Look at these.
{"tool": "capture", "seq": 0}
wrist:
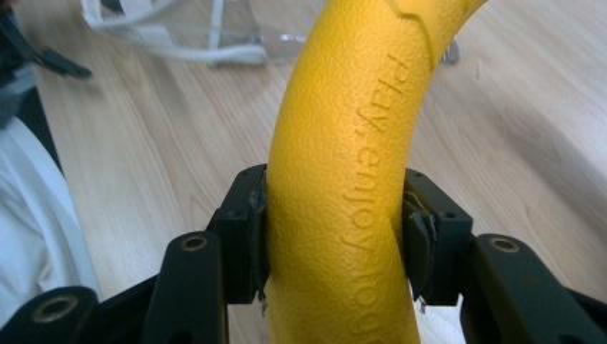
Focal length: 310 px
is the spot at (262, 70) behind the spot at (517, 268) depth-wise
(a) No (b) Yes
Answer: b
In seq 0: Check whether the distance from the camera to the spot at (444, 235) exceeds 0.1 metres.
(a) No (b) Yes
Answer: a
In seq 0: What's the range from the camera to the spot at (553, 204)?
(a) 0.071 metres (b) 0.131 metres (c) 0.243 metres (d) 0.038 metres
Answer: c
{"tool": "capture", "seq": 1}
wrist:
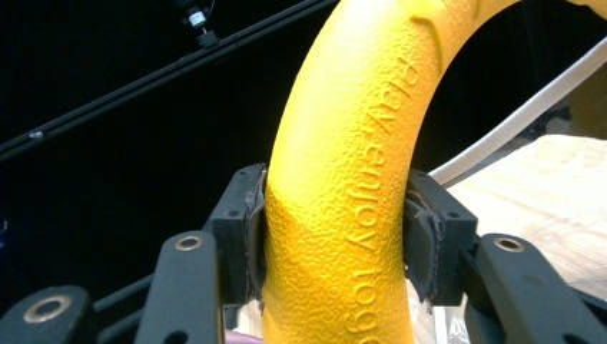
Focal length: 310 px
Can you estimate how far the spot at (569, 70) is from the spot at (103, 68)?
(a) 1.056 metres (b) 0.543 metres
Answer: a
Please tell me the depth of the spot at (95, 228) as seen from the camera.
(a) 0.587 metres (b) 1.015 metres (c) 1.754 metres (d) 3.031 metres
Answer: b
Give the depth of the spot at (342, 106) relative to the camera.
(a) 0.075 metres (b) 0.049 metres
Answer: a
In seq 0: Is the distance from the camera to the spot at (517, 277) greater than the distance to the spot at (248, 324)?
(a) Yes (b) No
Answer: b
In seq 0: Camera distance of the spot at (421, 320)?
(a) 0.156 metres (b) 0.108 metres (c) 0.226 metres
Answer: c
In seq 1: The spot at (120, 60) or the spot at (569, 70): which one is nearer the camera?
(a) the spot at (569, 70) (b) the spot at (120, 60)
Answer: a
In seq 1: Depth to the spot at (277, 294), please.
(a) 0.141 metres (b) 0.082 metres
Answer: b
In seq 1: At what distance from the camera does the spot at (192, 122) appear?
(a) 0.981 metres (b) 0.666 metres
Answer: a
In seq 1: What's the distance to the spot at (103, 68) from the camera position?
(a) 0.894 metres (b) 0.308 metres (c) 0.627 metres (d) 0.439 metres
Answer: a
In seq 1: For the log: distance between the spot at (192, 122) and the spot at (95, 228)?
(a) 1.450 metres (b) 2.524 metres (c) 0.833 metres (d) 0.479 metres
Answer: d
